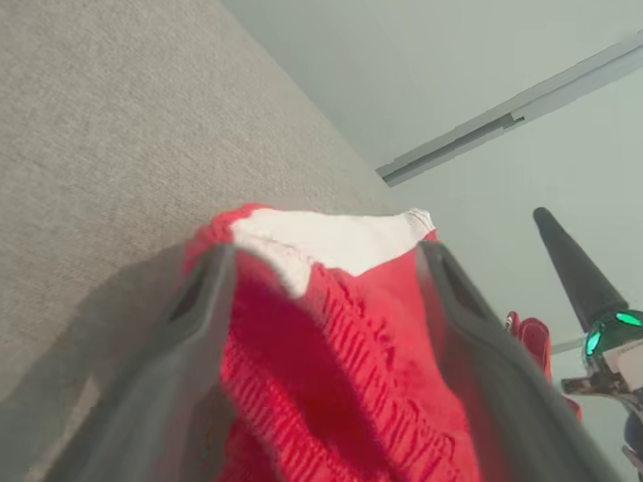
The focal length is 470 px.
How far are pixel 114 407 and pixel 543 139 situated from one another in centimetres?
84.7

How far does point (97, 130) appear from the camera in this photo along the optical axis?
0.493ft

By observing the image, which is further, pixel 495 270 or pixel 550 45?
pixel 495 270

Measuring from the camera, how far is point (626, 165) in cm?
82.1

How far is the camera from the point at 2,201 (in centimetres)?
11.6

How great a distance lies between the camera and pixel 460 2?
57.9 centimetres

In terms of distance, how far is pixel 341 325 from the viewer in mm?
132

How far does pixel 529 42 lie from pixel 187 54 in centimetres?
57.7

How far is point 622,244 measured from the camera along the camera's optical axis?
3.300ft

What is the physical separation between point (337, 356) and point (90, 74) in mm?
125

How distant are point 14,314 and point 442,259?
98 millimetres

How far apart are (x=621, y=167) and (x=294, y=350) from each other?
902mm

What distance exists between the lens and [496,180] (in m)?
0.86

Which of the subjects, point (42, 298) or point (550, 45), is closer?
point (42, 298)

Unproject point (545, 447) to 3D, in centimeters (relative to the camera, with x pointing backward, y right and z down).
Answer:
(-6.1, 2.9, 2.7)

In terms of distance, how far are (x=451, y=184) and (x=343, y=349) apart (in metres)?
0.79

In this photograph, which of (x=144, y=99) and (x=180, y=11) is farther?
(x=180, y=11)

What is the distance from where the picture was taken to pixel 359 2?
22.42 inches

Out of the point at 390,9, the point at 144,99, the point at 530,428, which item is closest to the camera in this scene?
the point at 530,428

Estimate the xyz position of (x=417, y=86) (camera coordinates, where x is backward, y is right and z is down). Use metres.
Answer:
(-0.680, 0.141, -0.229)

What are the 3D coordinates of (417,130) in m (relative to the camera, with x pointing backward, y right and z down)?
(-0.754, 0.156, -0.181)

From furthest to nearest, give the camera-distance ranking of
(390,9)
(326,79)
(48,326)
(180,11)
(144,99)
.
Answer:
(326,79) > (390,9) > (180,11) > (144,99) > (48,326)

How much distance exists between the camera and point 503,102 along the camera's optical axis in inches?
28.33
